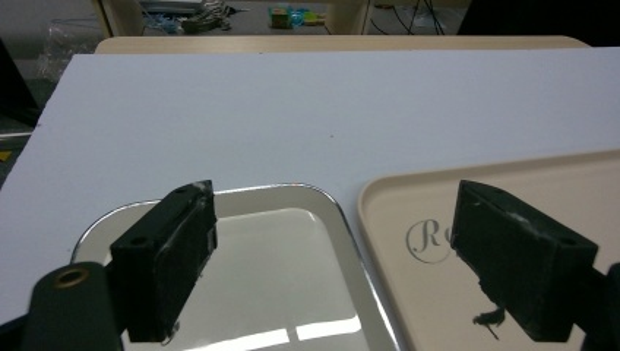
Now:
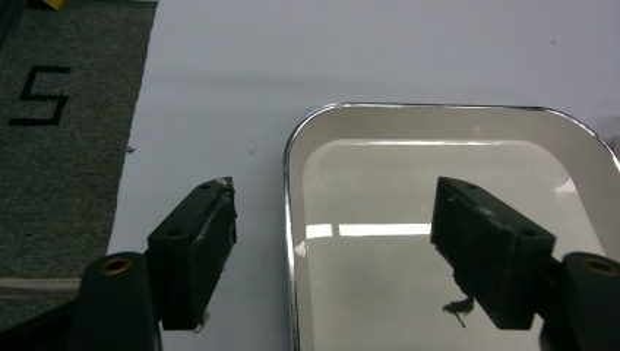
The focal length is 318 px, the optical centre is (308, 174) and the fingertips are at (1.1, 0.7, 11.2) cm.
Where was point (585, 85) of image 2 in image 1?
[349, 163]
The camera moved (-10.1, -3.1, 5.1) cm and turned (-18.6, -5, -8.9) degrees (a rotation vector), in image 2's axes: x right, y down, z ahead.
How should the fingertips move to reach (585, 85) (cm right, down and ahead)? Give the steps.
Match in image 1: (349, 163)
Lens distortion: small
Without the rotation = (349, 163) rotated by (18.6, 5, 8.9) degrees = (391, 63)
Parallax in x = 391 - 585 = -194 px
Pixels from centre = 391 - 308 = 83 px
Depth = (focal length × move right - pixels from centre × move ahead) / parallax = (318 × (-10.1) - 83 × 5.1) / (-194) = (-3211.8 - 423.3) / (-194) = -3635.1 / (-194) = 18.7 cm
Right of the camera ≈ 16.5 cm
Down from the camera ≈ -5.3 cm
Offset = (right, down, depth) - fingertips = (16.5, -5.3, 18.7) - (1.1, 0.7, 11.2) = (15.4, -6.0, 7.5) cm
Between the fingers? no
